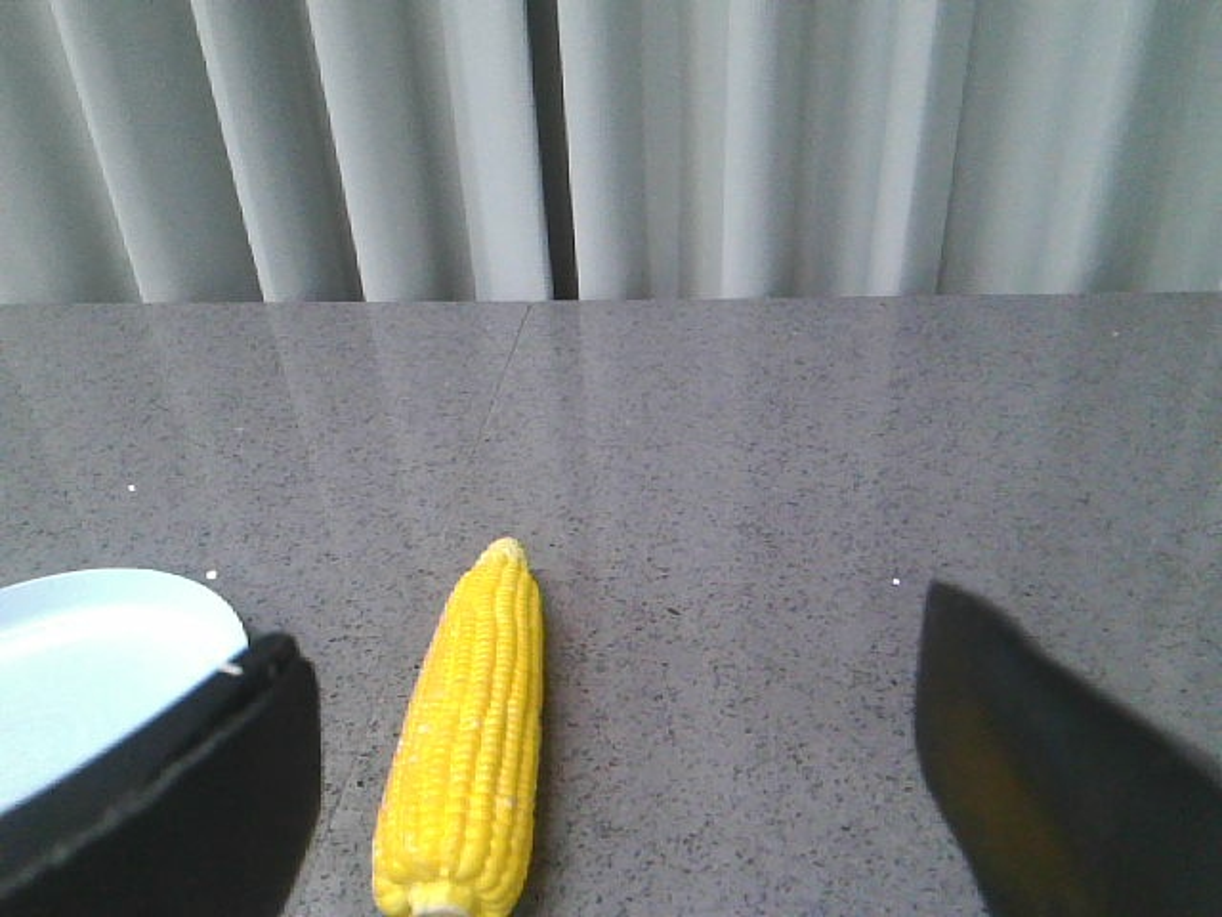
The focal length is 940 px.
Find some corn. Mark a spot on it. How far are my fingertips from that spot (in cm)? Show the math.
Where the fingertips would meet: pixel (629, 694), depth ≈ 11.7 cm
Corn: pixel (463, 736), depth ≈ 32.0 cm
Forward = object depth - fingertip depth = 32.0 - 11.7 = 20.3 cm
Right of the fingertips ≈ -5.1 cm
Down from the fingertips ≈ 7.0 cm
Distance = √(forward² + right² + down²) = √(20.3² + (-5.1)² + 7.0²) = 22.1 cm
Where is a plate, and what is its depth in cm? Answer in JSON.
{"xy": [84, 667], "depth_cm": 41.7}
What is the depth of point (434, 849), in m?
0.289
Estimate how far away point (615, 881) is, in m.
0.324
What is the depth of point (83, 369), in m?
0.683
